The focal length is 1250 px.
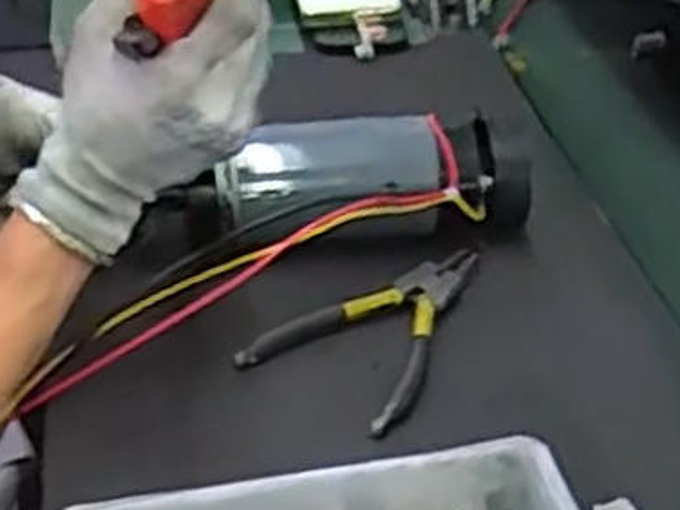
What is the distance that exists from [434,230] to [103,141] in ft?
0.812

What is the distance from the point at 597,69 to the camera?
1021 mm

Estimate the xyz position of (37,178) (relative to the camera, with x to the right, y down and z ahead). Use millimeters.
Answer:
(-143, -36, 586)

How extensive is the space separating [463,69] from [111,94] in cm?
52.0

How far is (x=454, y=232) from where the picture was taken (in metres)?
0.746

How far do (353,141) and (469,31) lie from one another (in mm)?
339

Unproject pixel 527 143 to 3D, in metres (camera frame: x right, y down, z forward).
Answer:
(0.112, -0.067, 0.752)

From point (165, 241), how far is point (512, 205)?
21.0cm

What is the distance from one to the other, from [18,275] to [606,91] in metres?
0.577

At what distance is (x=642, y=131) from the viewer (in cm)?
94.5

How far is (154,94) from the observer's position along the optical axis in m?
0.551

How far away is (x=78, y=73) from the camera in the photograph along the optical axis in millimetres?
572

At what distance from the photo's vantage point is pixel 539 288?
70.7 cm

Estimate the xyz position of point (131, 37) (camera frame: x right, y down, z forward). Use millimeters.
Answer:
(-92, -96, 549)

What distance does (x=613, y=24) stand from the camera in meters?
1.107

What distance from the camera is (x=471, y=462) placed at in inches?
20.95

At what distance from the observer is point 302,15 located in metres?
1.043
